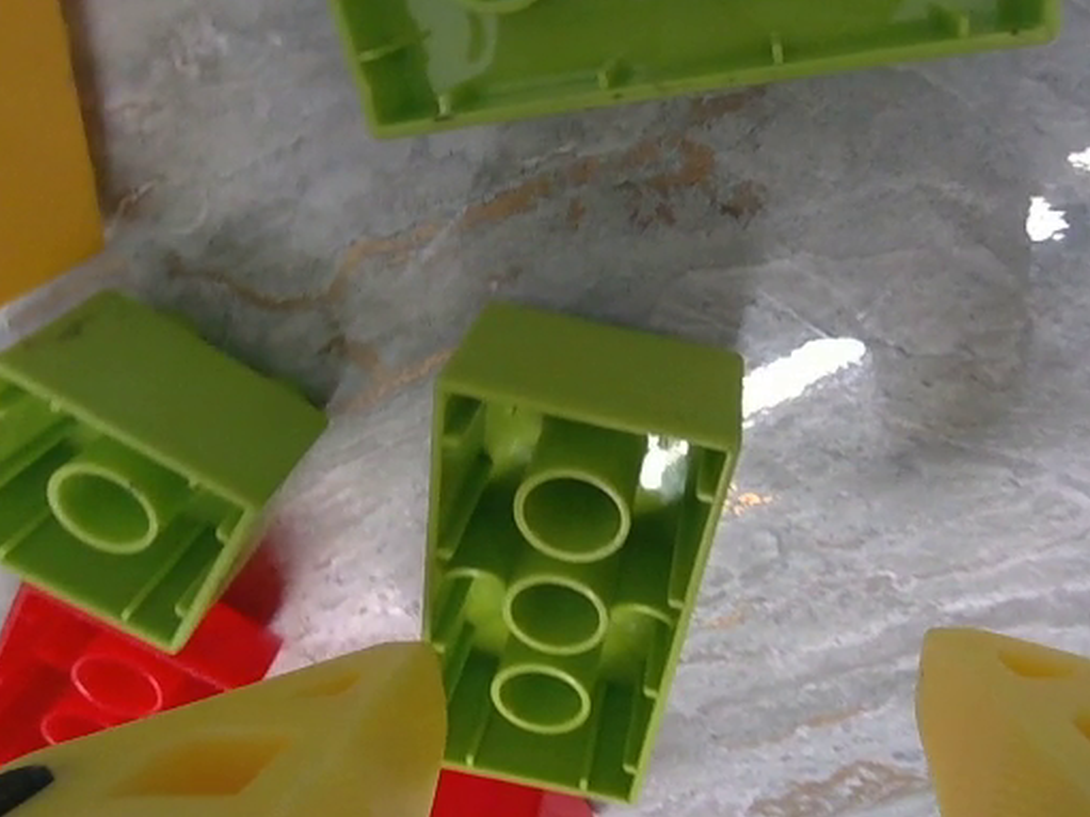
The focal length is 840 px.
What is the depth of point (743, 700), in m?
0.136
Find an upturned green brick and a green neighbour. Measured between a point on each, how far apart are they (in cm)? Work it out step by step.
Upturned green brick: at (572, 574), depth ≈ 9.7 cm
Green neighbour: at (137, 457), depth ≈ 9.6 cm
Difference across the image ≈ 5.3 cm
Depth difference = 9.7 - 9.6 = 0.1 cm
Total distance = √(difference across the image² + depth difference²) = √(5.3² + 0.1²) = 5.3 cm
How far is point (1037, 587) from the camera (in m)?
0.119
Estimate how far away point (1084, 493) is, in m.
0.110
